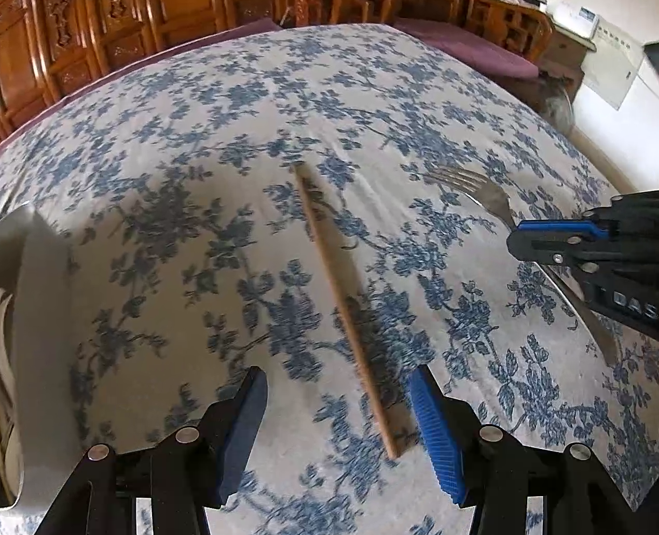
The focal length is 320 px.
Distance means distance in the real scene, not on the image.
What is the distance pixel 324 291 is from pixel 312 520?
0.12m

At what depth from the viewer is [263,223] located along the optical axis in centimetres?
20.6

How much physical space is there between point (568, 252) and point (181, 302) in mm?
208

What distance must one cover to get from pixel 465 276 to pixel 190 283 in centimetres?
16.8

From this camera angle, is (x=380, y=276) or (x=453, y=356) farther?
(x=380, y=276)

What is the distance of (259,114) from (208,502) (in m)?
0.31

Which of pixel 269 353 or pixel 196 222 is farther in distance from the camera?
pixel 196 222

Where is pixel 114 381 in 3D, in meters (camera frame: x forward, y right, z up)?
(0.144, -0.124, -0.062)

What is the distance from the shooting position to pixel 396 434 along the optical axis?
0.14 metres

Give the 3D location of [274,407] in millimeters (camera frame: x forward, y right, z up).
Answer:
(143, -27, -67)

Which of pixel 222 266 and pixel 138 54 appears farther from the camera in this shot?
pixel 138 54

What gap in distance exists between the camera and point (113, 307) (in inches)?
6.70

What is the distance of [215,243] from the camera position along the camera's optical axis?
19.7 cm

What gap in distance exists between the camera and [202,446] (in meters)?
0.07

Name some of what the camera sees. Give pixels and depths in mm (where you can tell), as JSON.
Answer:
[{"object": "long wooden chopstick", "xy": [340, 293], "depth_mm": 177}, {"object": "white rectangular tray", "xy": [45, 329]}, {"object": "fork", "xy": [475, 188], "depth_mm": 169}]

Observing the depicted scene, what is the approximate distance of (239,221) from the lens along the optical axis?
0.21 metres

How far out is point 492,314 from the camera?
171mm

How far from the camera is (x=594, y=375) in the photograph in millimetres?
146
